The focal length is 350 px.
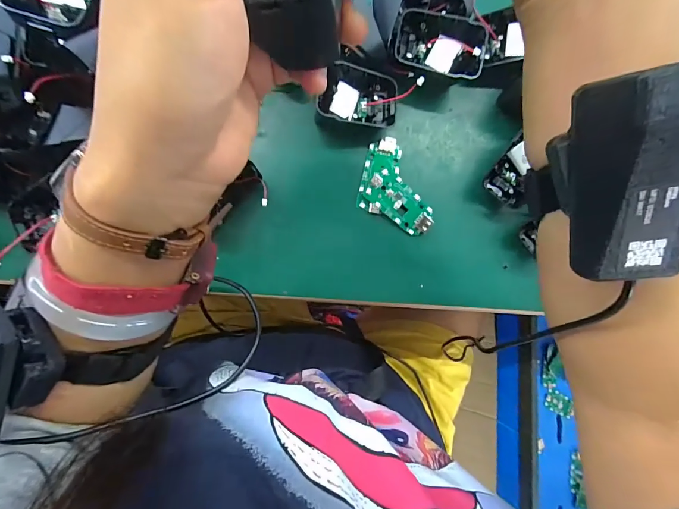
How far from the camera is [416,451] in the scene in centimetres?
22.2

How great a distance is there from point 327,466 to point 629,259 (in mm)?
139

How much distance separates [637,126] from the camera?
4.02 inches

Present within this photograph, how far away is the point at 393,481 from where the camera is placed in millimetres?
164

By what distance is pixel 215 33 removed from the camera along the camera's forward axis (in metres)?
0.100

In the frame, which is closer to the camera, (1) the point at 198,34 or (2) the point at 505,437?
(1) the point at 198,34

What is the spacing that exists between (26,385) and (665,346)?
0.282 m

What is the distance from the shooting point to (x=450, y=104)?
0.317 meters

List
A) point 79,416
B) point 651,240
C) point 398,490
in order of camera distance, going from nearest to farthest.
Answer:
point 651,240
point 398,490
point 79,416

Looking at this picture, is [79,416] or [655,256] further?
[79,416]

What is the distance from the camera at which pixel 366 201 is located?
30.2 centimetres

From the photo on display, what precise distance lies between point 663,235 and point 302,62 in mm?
143

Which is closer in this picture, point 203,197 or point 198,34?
point 198,34

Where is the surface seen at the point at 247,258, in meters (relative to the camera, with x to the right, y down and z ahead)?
(-0.079, 0.004, 0.303)

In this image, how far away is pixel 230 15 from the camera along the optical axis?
0.336 feet

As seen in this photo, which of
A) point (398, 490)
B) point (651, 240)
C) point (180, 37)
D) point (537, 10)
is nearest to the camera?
point (180, 37)

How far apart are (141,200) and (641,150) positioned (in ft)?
0.520

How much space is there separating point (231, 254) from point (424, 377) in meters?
0.303

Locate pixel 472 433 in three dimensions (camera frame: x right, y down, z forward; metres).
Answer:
(0.241, 0.324, 0.639)

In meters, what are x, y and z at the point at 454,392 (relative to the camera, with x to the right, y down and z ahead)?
(0.154, 0.184, 0.470)

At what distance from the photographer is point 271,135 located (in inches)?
11.85

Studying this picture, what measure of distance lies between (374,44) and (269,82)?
0.483 ft

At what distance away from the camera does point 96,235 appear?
0.127 metres
